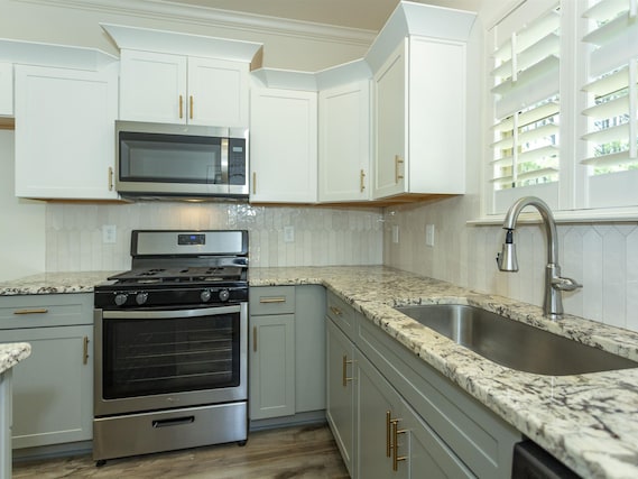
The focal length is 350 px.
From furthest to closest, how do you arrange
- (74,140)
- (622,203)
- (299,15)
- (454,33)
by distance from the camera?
(299,15) → (74,140) → (454,33) → (622,203)

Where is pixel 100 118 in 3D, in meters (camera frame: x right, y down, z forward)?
(-1.31, -0.73, 2.12)

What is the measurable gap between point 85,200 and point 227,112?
3.46 ft

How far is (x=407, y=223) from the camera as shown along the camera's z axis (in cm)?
241

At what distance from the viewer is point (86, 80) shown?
2107mm

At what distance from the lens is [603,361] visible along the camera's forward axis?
88 centimetres

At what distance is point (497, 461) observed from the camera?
2.04 ft

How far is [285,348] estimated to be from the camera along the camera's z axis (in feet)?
6.87

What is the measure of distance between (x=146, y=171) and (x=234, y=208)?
66cm

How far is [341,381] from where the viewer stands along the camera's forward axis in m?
1.74

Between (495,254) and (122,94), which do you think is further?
(122,94)

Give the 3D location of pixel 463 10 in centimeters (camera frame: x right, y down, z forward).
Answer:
(72, -114, 170)

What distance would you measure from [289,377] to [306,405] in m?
0.21

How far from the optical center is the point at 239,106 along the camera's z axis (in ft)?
7.40

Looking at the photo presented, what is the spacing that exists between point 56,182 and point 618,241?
2692mm

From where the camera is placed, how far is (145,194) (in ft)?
7.01

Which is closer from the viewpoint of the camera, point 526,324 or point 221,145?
point 526,324

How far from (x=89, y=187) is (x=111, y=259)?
1.78 ft

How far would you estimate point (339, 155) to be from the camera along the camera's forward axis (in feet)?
7.58

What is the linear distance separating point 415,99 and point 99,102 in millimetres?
1845

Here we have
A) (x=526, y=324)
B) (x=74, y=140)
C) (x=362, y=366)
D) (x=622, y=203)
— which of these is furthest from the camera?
(x=74, y=140)

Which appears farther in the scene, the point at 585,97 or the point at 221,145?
the point at 221,145

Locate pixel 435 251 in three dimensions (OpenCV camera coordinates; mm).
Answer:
(689, 73, 2010)
